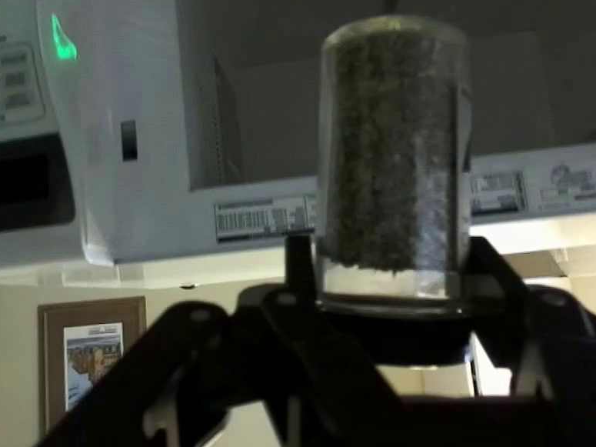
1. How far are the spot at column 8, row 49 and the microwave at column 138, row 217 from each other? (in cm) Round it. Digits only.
11
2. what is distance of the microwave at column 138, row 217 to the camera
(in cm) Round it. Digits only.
31
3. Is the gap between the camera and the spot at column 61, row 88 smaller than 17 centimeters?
Nope
